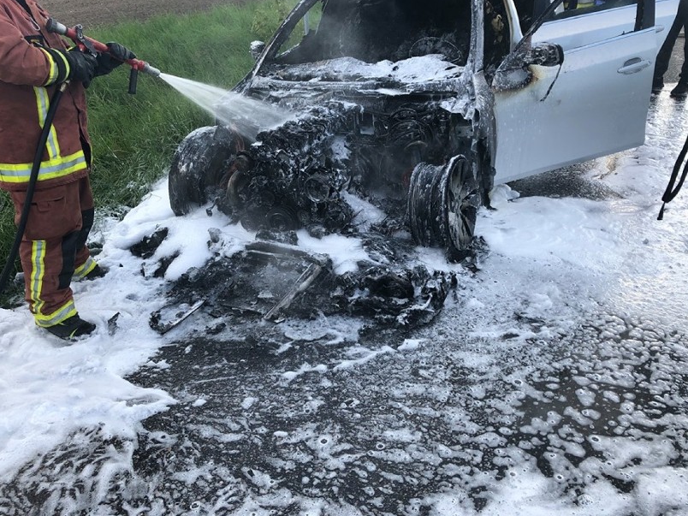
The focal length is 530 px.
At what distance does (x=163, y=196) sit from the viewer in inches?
184

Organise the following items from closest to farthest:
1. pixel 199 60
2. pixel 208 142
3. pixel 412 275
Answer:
pixel 412 275 < pixel 208 142 < pixel 199 60

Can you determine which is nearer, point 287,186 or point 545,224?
point 287,186

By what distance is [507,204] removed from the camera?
4536 mm

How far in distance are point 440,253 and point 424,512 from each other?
6.32ft

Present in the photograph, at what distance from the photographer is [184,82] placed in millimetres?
4180

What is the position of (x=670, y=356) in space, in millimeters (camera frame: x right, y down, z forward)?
(1741, 525, 2827)

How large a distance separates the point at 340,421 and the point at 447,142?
2.07m

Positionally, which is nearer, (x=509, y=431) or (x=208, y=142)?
(x=509, y=431)

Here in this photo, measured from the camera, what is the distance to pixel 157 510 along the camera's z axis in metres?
2.09

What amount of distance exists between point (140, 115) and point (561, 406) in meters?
5.56

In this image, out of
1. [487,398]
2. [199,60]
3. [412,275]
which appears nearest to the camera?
[487,398]

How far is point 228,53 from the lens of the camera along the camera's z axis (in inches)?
321

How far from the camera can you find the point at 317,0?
4.56 metres

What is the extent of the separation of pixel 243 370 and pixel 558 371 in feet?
5.46

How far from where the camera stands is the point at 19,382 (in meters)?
2.76

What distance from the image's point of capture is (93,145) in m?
5.59

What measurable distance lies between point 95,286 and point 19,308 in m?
0.48

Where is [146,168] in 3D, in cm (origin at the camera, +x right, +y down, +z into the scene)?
(-200, -91, 530)

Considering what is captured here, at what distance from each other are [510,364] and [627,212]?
229 cm

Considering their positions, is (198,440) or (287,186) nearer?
(198,440)

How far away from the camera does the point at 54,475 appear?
89.4 inches

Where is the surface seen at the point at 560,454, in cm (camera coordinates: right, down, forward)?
(93, 85, 227)
